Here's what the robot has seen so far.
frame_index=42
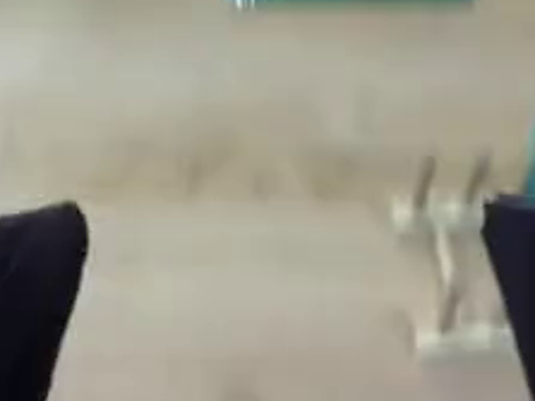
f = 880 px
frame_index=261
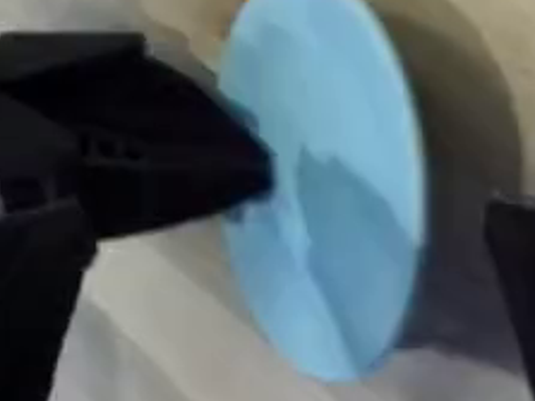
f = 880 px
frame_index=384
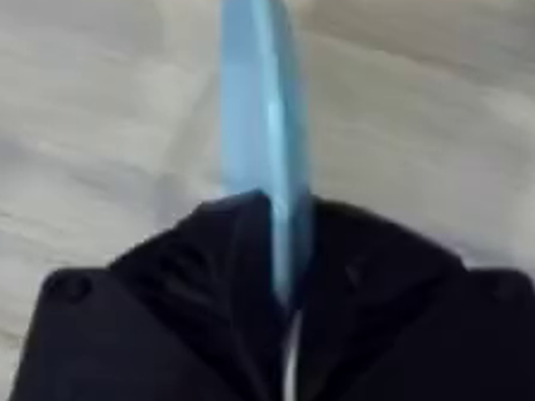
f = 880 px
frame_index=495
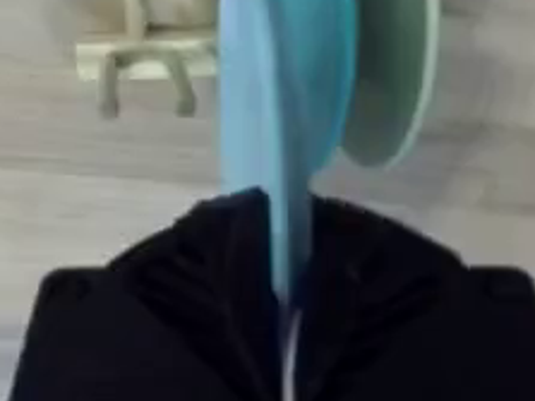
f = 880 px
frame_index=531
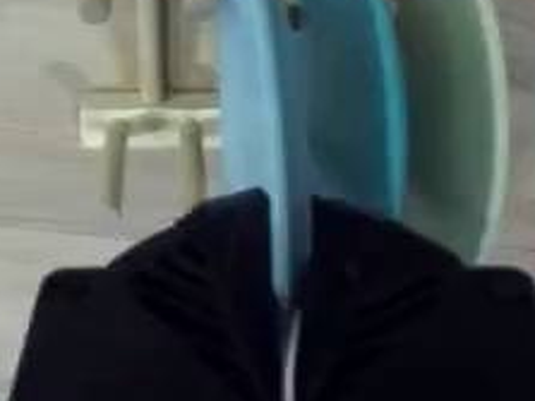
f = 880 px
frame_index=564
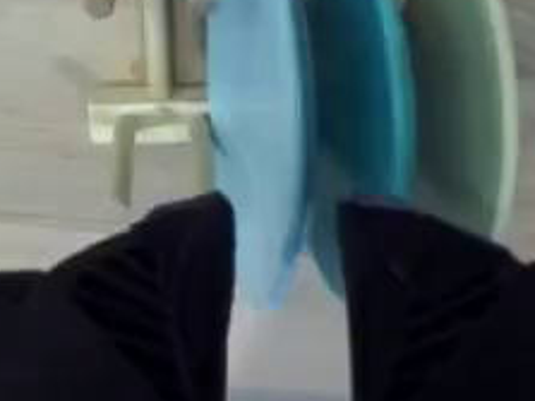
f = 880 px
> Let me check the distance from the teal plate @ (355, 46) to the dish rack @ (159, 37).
10.2 centimetres
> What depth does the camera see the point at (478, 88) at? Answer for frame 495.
39.2 centimetres
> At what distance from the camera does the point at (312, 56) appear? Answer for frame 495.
26.2 centimetres
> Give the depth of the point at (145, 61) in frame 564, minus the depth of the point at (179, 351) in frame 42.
-13.4 centimetres
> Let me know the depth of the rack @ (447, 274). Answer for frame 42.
44.6 centimetres
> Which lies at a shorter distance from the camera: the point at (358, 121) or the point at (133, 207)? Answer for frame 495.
the point at (358, 121)
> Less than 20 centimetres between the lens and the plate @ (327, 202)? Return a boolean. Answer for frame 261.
false
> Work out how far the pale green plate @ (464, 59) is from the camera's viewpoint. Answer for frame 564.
21.1 centimetres
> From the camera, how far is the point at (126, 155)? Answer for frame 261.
25.5 centimetres
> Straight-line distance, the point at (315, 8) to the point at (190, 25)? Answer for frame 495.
11.1 centimetres
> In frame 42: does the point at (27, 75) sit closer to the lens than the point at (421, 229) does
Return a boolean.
false
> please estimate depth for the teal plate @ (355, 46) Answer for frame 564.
21.7 centimetres
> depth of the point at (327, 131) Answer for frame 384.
44.3 centimetres
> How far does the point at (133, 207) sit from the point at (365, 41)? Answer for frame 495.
15.8 centimetres
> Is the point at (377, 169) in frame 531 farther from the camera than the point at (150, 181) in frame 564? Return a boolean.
false
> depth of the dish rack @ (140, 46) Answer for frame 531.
30.0 centimetres
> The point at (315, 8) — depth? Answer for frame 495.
25.8 centimetres
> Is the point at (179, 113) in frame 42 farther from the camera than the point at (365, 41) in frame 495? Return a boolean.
true
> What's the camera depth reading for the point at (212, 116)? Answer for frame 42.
51.5 centimetres
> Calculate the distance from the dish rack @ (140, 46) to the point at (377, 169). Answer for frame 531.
11.9 centimetres
